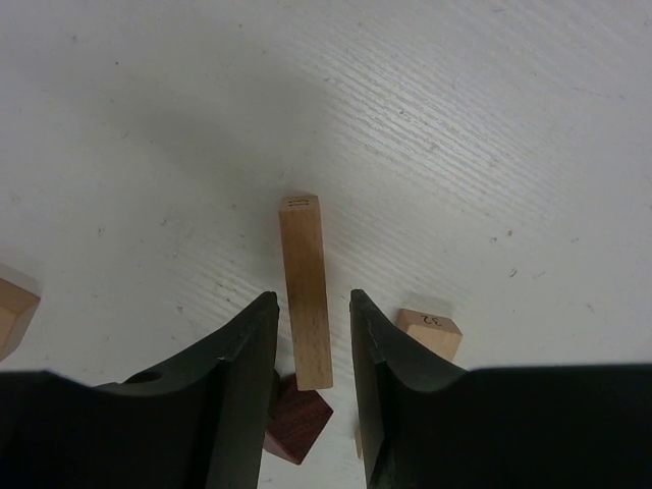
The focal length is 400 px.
3D dist the light tan bar at (307, 290) to the short tan block at (430, 330):
5.9 cm.
camera proximity the light tan bar at (307, 290) vs the short tan block at (430, 330):
The light tan bar.
range delta point (421, 341) minus point (316, 245):
3.0 cm.
sensor-to-dark reddish-brown block at (299, 421) distance:
18.2 cm.
depth at point (126, 347):
17.8 cm.
